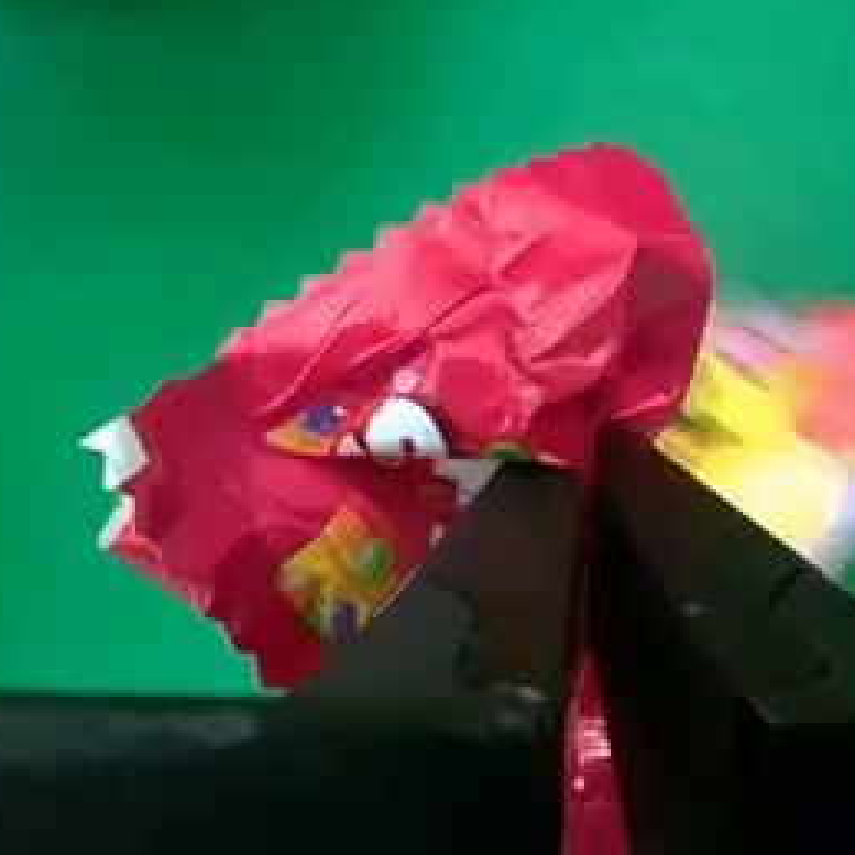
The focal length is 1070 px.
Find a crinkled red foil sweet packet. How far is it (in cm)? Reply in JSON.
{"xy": [496, 335], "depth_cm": 9.9}
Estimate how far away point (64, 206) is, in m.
0.22
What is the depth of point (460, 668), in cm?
6.1
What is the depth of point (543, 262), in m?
0.10
